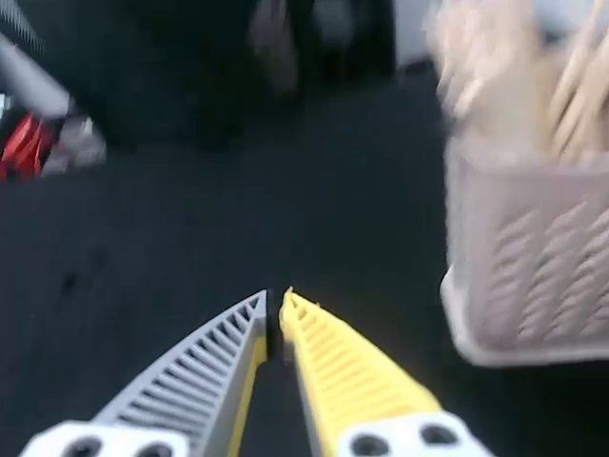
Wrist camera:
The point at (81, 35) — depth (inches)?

21 inches

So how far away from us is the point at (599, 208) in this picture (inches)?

7 inches

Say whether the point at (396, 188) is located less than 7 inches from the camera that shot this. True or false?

false

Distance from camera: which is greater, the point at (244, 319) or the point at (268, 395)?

the point at (268, 395)

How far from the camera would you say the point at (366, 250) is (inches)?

13 inches

